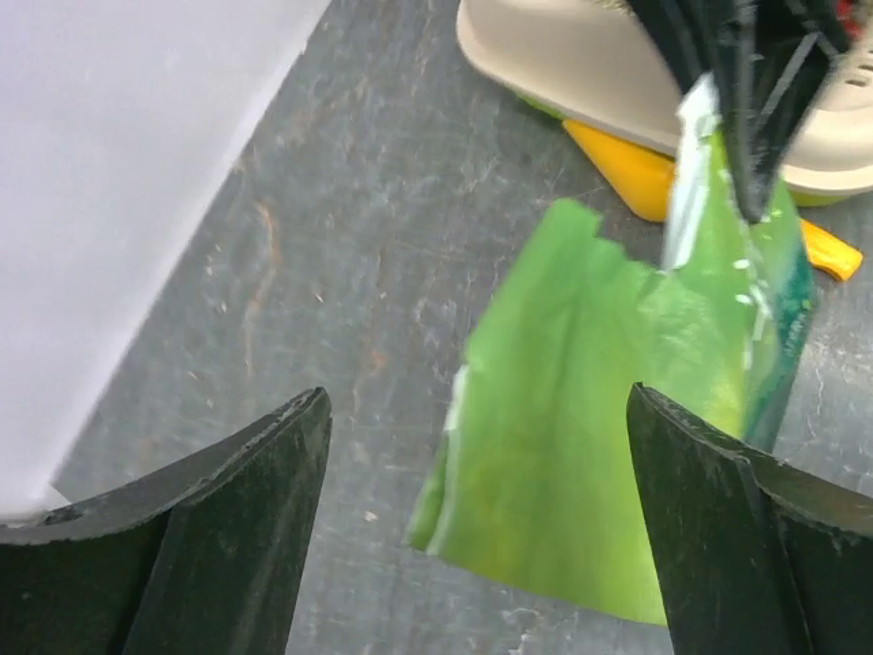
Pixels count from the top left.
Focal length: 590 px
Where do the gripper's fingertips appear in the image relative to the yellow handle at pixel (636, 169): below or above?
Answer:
In the image, the gripper's fingertips are below the yellow handle at pixel (636, 169).
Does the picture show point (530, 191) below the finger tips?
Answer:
No.
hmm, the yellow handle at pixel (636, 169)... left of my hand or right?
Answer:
Relative to the end effector, the yellow handle at pixel (636, 169) falls on the right.
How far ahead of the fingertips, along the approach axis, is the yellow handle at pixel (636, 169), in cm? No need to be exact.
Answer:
Ignoring sideways offset, the yellow handle at pixel (636, 169) is ahead of the fingertips along the gripper's axis by 27 cm.
